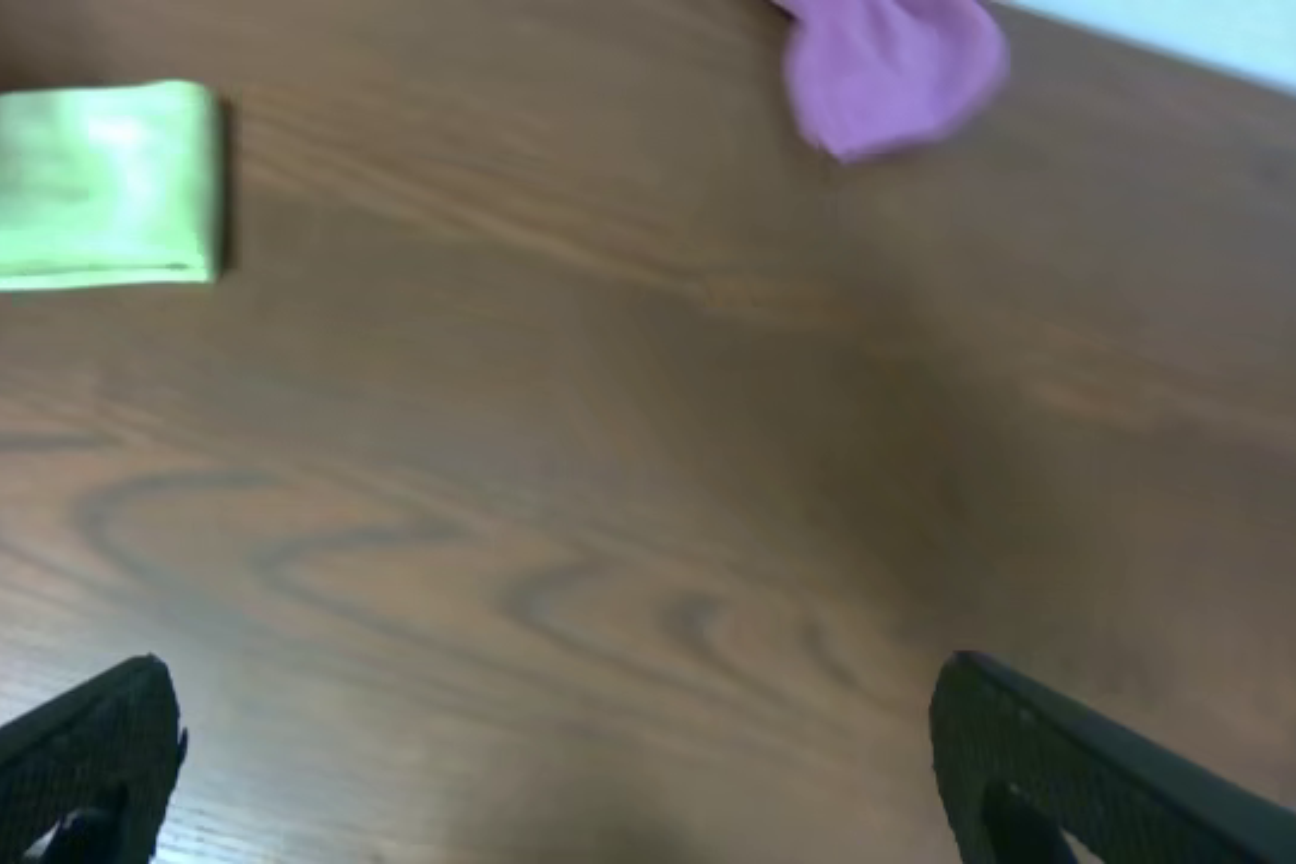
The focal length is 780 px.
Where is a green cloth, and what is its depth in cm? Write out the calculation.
Position in the image: (61, 195)
Opposite edges: (57, 92), (67, 286)
Size in the image = √((67 - 57)² + (286 - 92)²) = 194 px
Real size ≈ 11.3 cm
Depth = focal length × real size / size in the image = 780 × 11.3 / 194 = 45.4 cm
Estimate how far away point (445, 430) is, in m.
0.452
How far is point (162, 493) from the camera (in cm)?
42.1
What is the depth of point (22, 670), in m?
0.387
